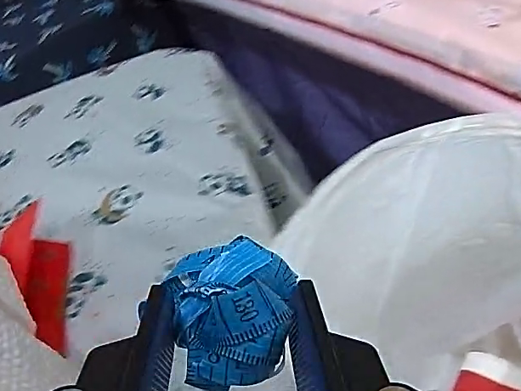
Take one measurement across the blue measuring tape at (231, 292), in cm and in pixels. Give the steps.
True size ≈ 3.5 cm
Edges: (221, 245), (255, 383)
Apparent size = √((255 − 221)² + (383 − 245)²) = 142 px
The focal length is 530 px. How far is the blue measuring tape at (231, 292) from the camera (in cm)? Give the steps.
Depth = focal length × true size / apparent size = 530 × 3.5 / 142 = 13.1 cm
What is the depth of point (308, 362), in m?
0.10
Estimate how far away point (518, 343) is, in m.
0.39
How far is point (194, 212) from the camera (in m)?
0.34
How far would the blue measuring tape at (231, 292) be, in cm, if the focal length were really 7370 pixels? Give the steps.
Depth = focal length × true size / apparent size = 7370 × 3.5 / 142 = 181.7 cm
